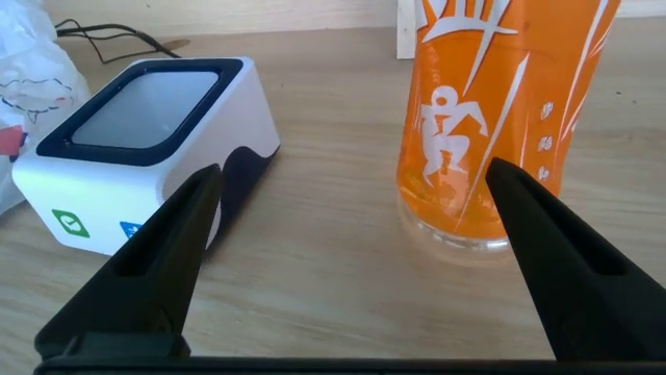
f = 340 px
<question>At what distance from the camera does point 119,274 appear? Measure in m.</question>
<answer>Approximately 0.076 metres.</answer>
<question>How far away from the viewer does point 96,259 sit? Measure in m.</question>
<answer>Approximately 0.195 metres.</answer>
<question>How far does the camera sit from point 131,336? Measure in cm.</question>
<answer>Approximately 6.1 centimetres.</answer>
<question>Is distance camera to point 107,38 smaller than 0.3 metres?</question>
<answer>No.</answer>
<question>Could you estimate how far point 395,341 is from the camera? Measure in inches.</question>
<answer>Approximately 5.7 inches.</answer>
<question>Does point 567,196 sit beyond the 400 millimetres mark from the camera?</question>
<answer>No.</answer>
